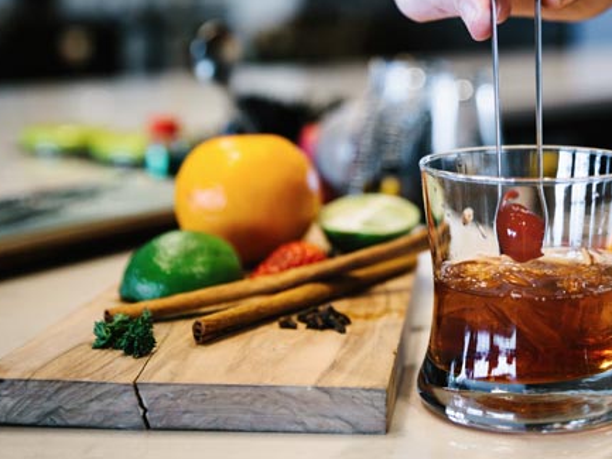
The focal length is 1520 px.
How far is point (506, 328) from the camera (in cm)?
59.1
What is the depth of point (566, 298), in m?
0.593
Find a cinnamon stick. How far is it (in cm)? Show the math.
Pixel: (273, 281)
Edge pixels: (106, 318), (426, 242)
Span in pixels = √((426 - 106)² + (318 - 242)²) = 329 px
True span ≈ 14.7 cm
Distance from the camera = focal length · true span / span in pixels = 1520 · 14.7 / 329 = 67.9 cm
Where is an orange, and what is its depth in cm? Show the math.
Pixel: (248, 192)
Edge pixels: (177, 185), (318, 199)
Span in pixels = √((318 - 177)² + (199 - 185)²) = 142 px
True span ≈ 7.1 cm
Distance from the camera = focal length · true span / span in pixels = 1520 · 7.1 / 142 = 76.0 cm
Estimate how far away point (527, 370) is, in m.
0.589
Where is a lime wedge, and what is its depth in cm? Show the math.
Pixel: (366, 219)
Edge pixels: (320, 226), (419, 212)
Span in pixels = √((419 - 320)² + (226 - 212)²) = 100 px
True span ≈ 5.0 cm
Distance from the camera = focal length · true span / span in pixels = 1520 · 5.0 / 100 = 76.0 cm
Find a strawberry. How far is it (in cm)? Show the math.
Pixel: (290, 257)
Edge pixels: (250, 274), (320, 247)
Span in pixels = √((320 - 250)² + (274 - 247)²) = 75 px
True span ≈ 3.5 cm
Distance from the camera = focal length · true span / span in pixels = 1520 · 3.5 / 75 = 70.9 cm
